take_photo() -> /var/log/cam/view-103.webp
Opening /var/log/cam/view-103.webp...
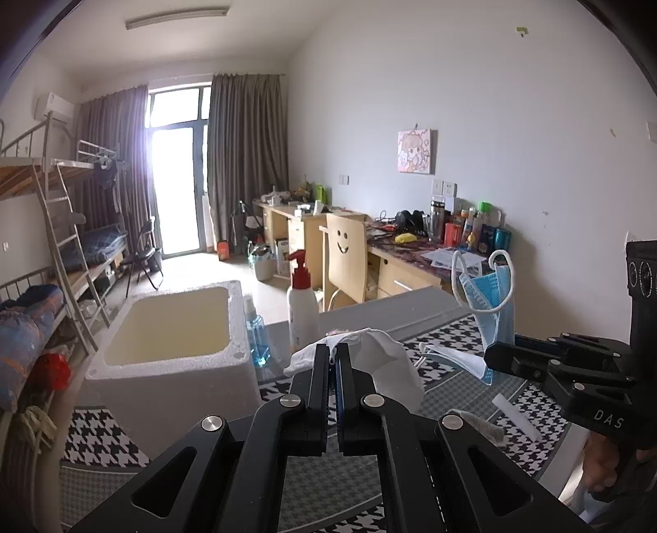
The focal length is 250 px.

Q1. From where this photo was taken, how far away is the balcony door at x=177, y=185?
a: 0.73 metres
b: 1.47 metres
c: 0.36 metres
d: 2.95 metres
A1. d

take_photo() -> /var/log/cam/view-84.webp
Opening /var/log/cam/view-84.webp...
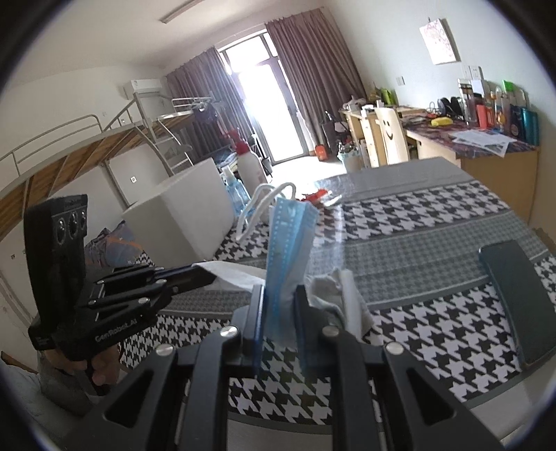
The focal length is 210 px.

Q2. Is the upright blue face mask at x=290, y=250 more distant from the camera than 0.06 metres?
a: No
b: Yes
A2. b

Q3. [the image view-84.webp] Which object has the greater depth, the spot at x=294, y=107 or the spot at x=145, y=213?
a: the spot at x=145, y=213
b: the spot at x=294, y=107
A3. b

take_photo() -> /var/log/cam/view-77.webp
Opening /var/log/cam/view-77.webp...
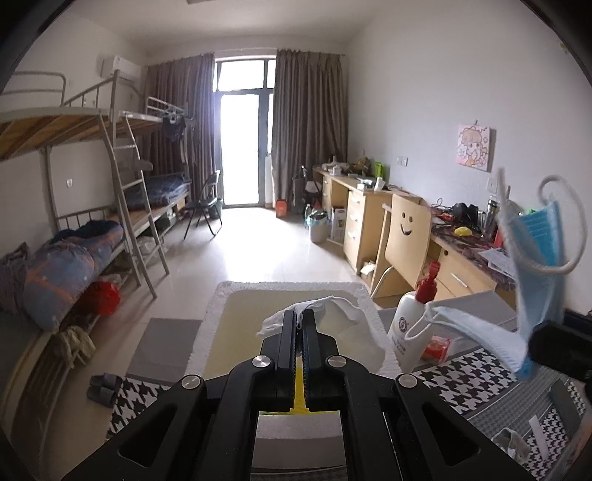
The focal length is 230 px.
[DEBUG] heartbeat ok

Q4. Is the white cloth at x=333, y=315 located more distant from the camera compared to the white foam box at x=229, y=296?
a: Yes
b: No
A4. b

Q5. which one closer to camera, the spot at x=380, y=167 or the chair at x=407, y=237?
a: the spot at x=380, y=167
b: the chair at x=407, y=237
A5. b

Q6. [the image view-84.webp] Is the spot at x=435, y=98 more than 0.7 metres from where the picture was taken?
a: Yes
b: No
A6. a

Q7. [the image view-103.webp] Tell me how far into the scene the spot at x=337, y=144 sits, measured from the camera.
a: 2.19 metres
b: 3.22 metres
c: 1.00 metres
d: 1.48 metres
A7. a

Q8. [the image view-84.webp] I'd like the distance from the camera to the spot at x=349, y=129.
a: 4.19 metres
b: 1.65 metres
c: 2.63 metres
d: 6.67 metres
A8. c

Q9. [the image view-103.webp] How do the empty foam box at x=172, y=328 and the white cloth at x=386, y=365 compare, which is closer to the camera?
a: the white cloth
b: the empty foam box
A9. a

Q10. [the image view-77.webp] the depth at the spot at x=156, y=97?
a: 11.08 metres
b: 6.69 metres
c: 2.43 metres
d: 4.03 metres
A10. c

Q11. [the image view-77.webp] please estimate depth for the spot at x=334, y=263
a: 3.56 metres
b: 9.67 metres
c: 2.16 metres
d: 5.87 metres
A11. c

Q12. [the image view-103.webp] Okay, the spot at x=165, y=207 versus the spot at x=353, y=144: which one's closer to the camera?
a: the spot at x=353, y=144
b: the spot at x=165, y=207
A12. a

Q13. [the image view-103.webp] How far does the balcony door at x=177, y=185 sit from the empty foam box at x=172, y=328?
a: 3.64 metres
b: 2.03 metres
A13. a

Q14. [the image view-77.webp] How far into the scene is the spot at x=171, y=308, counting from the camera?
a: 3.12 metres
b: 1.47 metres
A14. b

